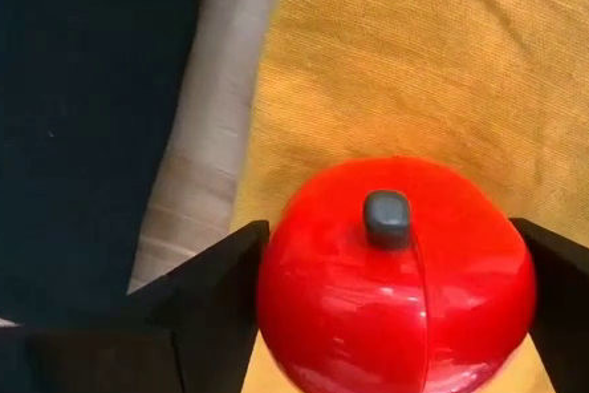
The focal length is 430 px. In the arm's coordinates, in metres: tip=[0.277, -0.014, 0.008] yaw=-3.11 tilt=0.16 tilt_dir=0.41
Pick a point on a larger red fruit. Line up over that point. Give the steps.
Larger red fruit: pixel (398, 283)
Where the gripper would land: (392, 238)
Gap right in the picture ≈ 0.003 m
Gap up in the picture ≈ 0.013 m (as if seen from straight overhead; perspective puts the point's pixel below the landing spot)
Picture right, in the arm's axes = (cos(yaw), sin(yaw)) = (cos(-3.11), sin(-3.11)) = (-1.000, -0.032)
Picture up, in the arm's axes = (-sin(yaw), cos(yaw)) = (0.032, -1.000)
Move = gap right × picture right + gap up × picture up = 0.003 × (-1.000, -0.032) + 0.013 × (0.032, -1.000) = (-0.003, -0.013) m
Goal = tip + move = (0.277, -0.014) + (-0.003, -0.013) = (0.274, -0.027) m
Distance to move = √((-0.003)² + (-0.013)²) = 0.013 m
Lined up before moving (within 0.02 m)? 0.013 < 0.02, so yes
